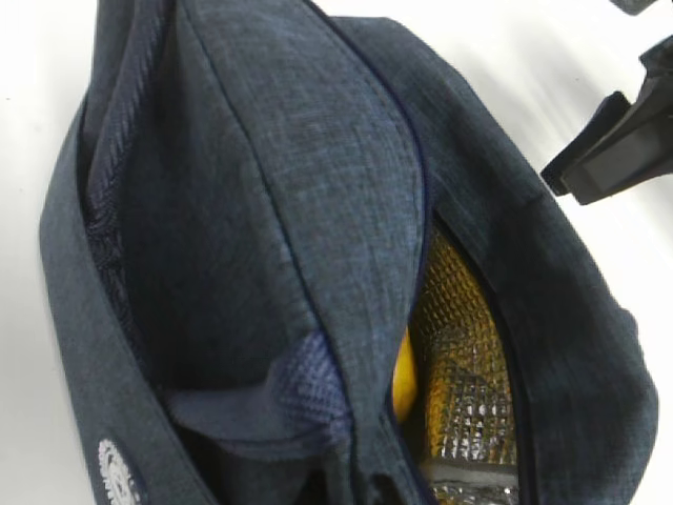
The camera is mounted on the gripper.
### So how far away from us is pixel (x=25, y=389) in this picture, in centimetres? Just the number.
27.6

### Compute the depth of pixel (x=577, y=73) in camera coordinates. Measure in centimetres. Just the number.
47.1

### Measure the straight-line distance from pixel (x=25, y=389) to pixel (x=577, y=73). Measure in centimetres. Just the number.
48.7

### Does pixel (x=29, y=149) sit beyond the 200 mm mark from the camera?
Yes

